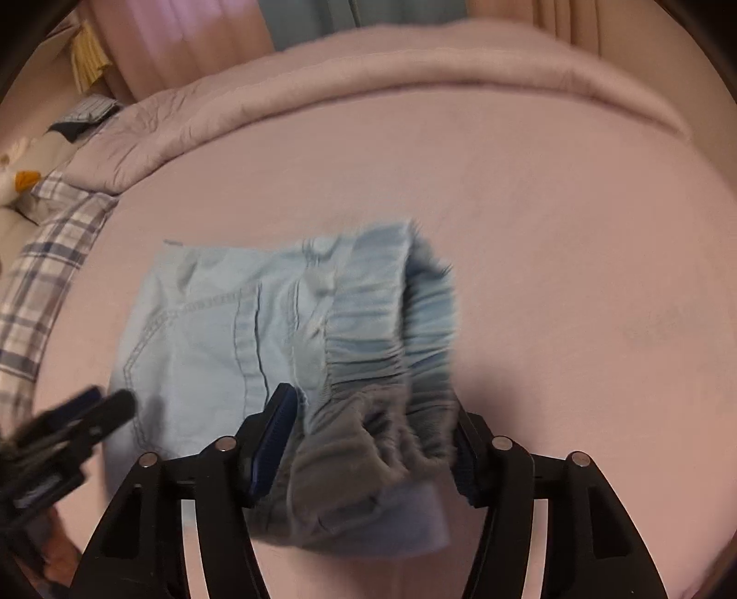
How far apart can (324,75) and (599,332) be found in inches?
23.74

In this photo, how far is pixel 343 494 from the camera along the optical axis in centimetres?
7.5

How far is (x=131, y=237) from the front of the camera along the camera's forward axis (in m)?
0.368

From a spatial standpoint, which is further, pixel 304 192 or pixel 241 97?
pixel 241 97

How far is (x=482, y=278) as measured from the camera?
186 mm

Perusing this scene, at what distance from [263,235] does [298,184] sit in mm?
84

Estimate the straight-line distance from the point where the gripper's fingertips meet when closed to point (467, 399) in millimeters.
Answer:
58

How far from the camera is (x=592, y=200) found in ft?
0.679

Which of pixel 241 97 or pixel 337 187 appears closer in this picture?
pixel 337 187

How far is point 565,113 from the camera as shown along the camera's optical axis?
1.065 feet

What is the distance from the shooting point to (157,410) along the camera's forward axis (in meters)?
0.146

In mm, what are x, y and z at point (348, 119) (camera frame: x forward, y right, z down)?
(381, -31, -306)

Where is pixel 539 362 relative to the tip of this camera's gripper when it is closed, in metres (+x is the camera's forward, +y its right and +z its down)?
(0.019, 0.101, -0.006)

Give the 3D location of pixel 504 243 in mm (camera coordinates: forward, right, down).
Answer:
(198, 105, -52)

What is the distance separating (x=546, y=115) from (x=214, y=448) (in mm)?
558

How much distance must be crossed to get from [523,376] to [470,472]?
0.099 m

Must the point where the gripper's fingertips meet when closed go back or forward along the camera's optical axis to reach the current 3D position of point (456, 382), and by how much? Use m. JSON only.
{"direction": "forward", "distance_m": 0.024}

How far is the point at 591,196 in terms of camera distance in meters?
0.210

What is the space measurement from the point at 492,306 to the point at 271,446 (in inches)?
6.03

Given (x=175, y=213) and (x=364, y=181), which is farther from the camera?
(x=175, y=213)

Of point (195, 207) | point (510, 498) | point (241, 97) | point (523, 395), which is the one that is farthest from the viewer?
point (241, 97)

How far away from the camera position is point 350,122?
0.372 meters

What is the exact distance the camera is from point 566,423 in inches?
4.92

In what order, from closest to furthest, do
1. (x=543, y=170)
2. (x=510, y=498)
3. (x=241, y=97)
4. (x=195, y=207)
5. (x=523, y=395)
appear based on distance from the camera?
(x=510, y=498), (x=523, y=395), (x=543, y=170), (x=195, y=207), (x=241, y=97)

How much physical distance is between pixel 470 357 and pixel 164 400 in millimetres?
200

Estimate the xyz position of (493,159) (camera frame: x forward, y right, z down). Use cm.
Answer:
(26.1, 13.7, -16.8)

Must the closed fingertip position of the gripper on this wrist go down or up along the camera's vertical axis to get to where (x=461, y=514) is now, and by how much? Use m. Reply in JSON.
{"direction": "down", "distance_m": 0.067}
